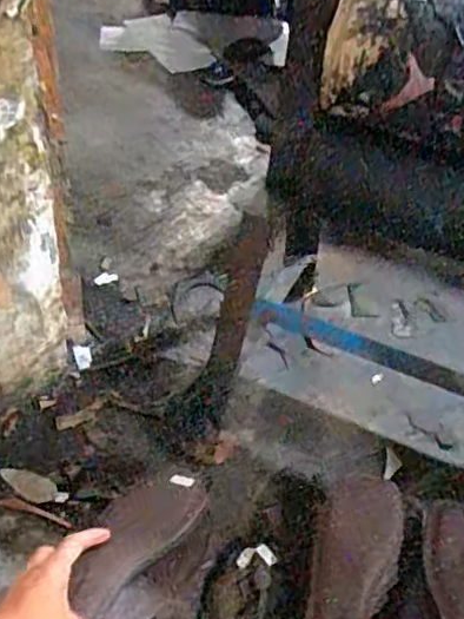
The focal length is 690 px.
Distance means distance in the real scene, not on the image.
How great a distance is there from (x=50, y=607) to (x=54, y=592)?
0.61 inches

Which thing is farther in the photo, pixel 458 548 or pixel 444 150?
pixel 444 150

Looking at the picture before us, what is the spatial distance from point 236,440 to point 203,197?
48.9 cm

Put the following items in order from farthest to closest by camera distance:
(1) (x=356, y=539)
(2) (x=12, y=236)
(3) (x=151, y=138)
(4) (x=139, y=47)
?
(4) (x=139, y=47) > (3) (x=151, y=138) > (1) (x=356, y=539) > (2) (x=12, y=236)

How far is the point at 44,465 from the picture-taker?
0.78 m

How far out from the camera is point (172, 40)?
4.997ft

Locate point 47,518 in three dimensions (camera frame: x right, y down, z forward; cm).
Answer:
(-19.6, 22.2, 72.8)

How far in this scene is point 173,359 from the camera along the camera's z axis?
904 mm

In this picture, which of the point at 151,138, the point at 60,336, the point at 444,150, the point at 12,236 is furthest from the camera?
the point at 151,138

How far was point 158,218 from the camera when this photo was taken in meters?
1.12

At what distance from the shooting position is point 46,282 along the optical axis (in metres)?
0.75

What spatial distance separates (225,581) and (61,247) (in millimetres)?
401

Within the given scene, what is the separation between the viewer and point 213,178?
119.9cm

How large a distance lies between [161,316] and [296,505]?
0.33 meters

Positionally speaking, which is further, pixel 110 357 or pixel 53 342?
pixel 110 357

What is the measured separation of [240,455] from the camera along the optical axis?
0.81m

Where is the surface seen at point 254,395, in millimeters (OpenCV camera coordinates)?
(29, 108, 867)

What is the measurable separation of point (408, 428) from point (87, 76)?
1036mm

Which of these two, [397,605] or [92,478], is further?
[92,478]

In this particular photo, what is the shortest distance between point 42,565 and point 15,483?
8.29 inches

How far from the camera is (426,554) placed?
727mm

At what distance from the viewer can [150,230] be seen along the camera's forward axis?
3.609ft

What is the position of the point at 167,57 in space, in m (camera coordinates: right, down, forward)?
(-0.141, -0.552, 1.523)
